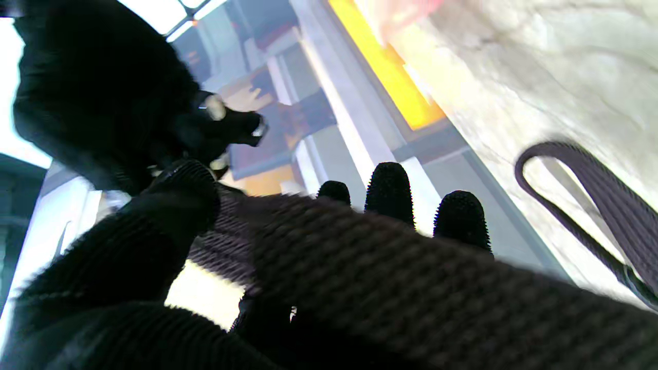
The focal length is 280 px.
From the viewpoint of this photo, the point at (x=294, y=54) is 71.6 cm away.
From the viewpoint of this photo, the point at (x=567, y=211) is 28.1 cm away.
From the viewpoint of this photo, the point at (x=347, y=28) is 68.6 cm away.
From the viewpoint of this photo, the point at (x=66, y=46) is 13.8 cm away.
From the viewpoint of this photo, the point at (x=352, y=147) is 53.3 cm away.
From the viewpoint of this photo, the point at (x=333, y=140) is 55.6 cm away.
